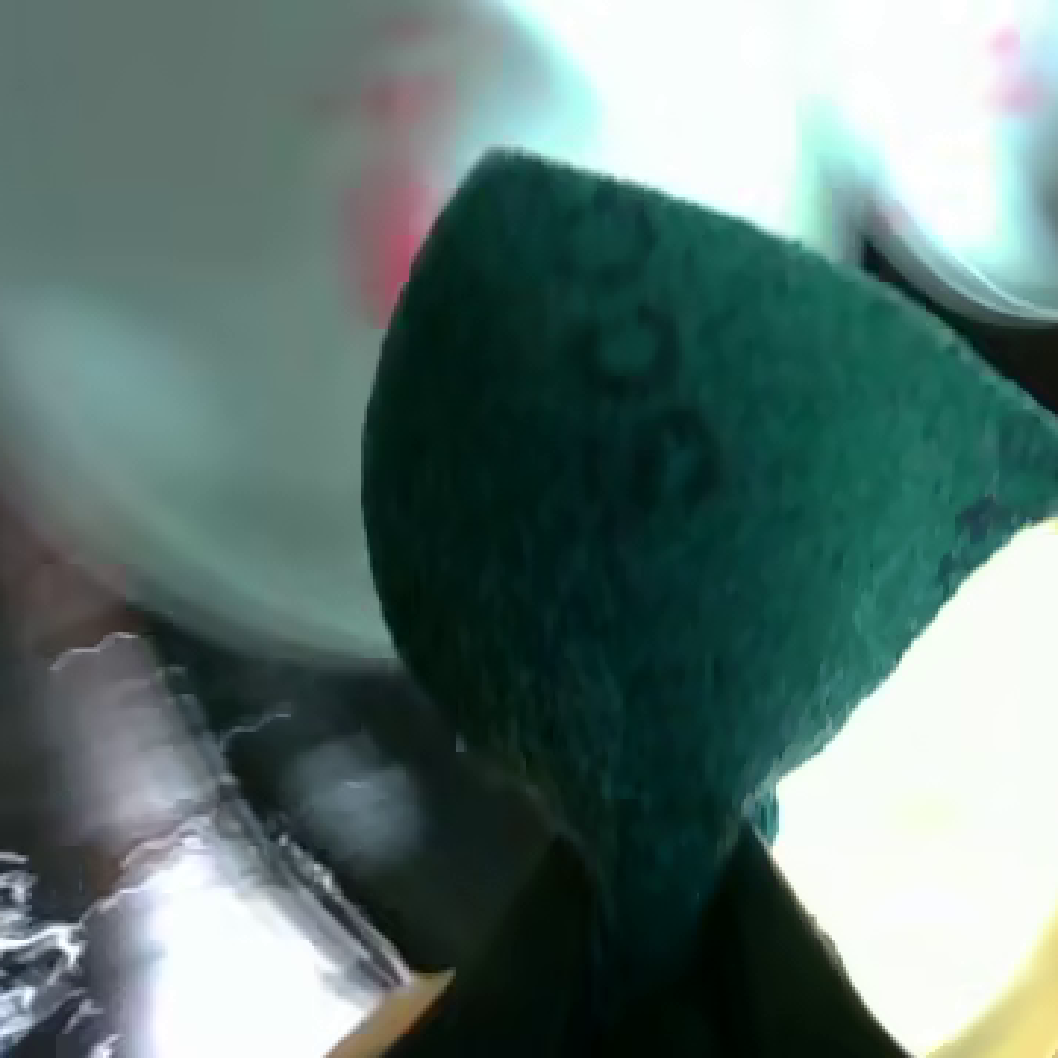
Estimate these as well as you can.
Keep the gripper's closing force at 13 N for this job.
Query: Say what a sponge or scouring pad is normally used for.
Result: Scrubbing and cleaning dishes
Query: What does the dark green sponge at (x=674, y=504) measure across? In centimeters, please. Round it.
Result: I'd say 5cm.
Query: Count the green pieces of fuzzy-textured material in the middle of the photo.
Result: There is one green piece.
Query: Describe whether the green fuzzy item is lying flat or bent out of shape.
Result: Bent and pinched
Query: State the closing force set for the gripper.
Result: 13 N
